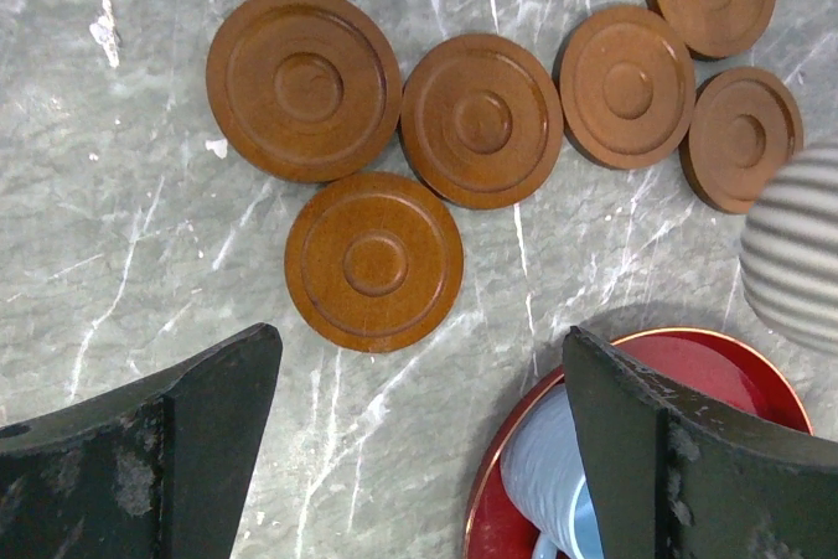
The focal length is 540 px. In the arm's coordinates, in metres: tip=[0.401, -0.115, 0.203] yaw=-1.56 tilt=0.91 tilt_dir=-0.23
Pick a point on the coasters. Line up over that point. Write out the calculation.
Coasters: at (376, 262)
Going straight down, the gripper lands at: (340, 295)
Error right in the image ≈ 0.021 m
Error up in the image ≈ 0.020 m
Image right, in the arm's axes = (cos(yaw), sin(yaw)) = (cos(-1.56), sin(-1.56)) = (0.011, -1.000)
Image up, in the arm's axes = (-sin(yaw), cos(yaw)) = (1.000, 0.011)
Move = error right × image right + error up × image up = 0.021 × (0.011, -1.000) + 0.020 × (1.000, 0.011) = (0.020, -0.021) m
Goal = tip + move = (0.401, -0.115) + (0.020, -0.021) = (0.421, -0.136) m
Distance to move = √(0.020² + (-0.021)²) = 0.029 m
Lined up before the move (within 0.02 m)? 0.029 ≥ 0.02, so no
